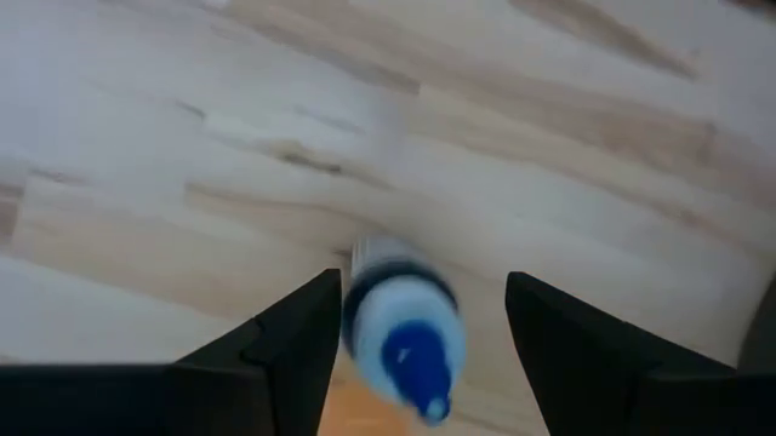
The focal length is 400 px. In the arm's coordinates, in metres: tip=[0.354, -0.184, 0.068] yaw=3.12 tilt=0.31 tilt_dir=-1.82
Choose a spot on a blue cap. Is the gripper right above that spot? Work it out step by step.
Blue cap: pixel (406, 332)
Spot straight below the gripper: (427, 287)
Error right in the picture ≈ -0.008 m
Error up in the picture ≈ -0.006 m
Picture right, in the arm's axes = (cos(yaw), sin(yaw)) = (cos(3.12), sin(3.12)) = (-1.000, 0.022)
Picture up, in the arm's axes = (-sin(yaw), cos(yaw)) = (-0.022, -1.000)
Move = error right × picture right + error up × picture up = -0.008 × (-1.000, 0.022) + (-0.006) × (-0.022, -1.000) = (0.008, 0.006) m
New position = tip + move = (0.354, -0.184) + (0.008, 0.006) = (0.362, -0.178) m
Length of the move = √(0.008² + 0.006²) = 0.010 m
Lined up (within 0.02 m)? 0.010 < 0.02, so yes
